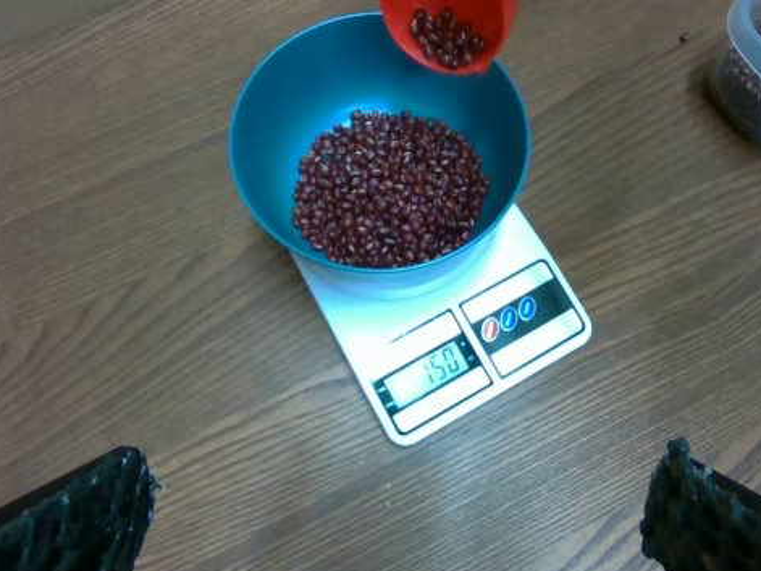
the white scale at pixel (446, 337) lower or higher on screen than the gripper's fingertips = Higher.
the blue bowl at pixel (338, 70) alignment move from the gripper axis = Left by 2 in / up by 2 in.
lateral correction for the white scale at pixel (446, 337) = Right.
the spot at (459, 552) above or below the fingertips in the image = Below.
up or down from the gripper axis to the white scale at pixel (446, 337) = Down.
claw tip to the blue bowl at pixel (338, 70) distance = 12 in.
